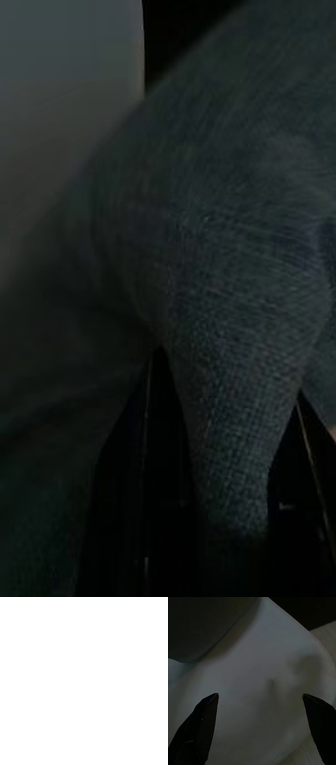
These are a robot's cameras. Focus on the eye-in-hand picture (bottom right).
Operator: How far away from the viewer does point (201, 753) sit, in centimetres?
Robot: Roughly 7.5cm from the viewpoint.
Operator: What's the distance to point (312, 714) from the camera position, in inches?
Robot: Around 3.9in.
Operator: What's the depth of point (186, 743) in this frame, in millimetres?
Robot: Point (186, 743) sits about 67mm away.
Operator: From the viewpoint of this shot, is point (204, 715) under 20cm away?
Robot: yes
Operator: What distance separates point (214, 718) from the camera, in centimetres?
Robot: Maybe 10.0cm.
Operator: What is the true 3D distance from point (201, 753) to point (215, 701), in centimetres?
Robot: About 4.2cm.
